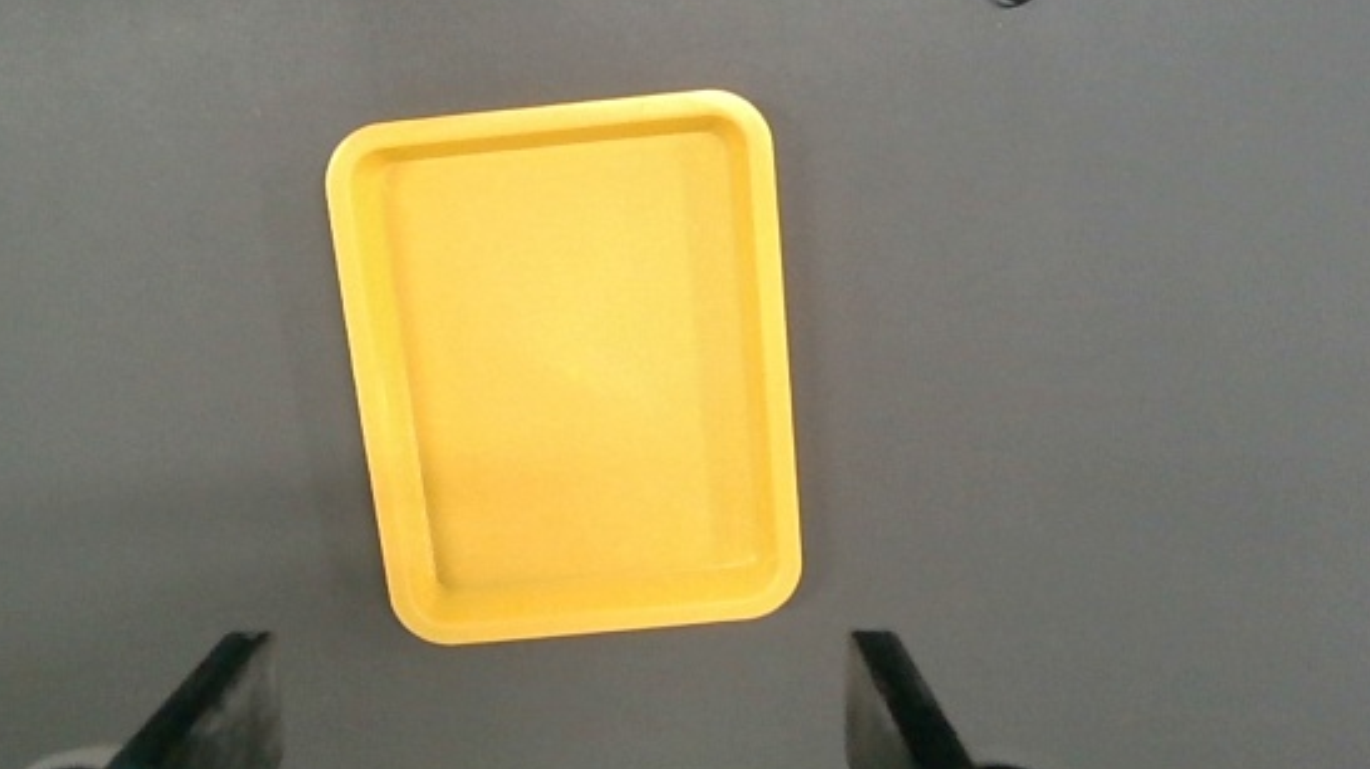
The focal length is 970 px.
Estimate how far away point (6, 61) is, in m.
0.594
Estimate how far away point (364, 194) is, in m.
0.585
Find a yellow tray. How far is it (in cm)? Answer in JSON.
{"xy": [564, 289], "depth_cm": 61.0}
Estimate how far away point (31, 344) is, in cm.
62.7
